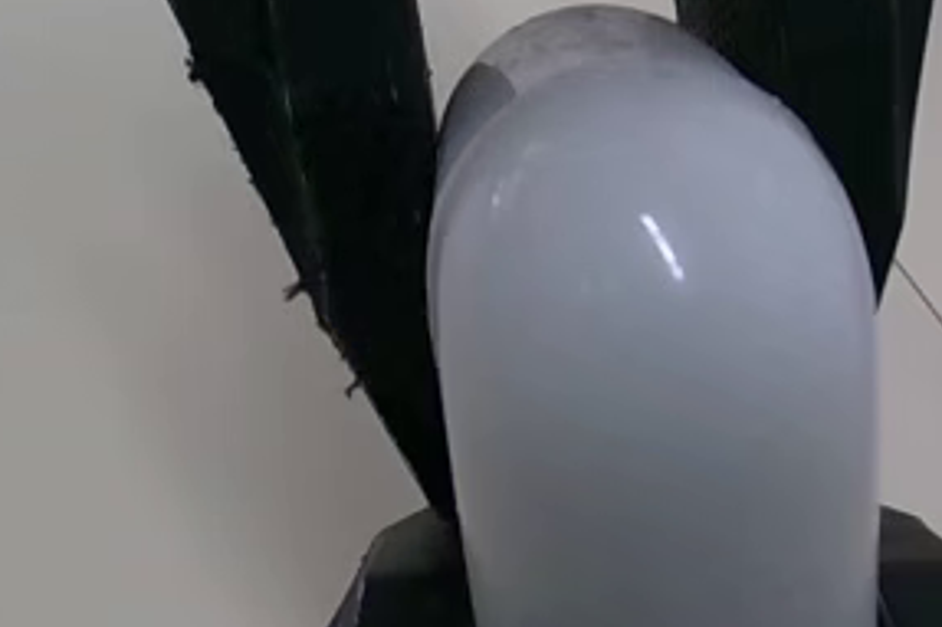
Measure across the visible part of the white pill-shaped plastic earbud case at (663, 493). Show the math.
True size ≈ 2.1 cm
Endpoints: (457, 497), (874, 490)
Size in the image = sqrt((874 - 457)^2 + (497 - 490)^2) = 417 px
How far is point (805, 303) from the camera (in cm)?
6.1
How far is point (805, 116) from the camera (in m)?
0.073
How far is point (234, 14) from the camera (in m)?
0.072
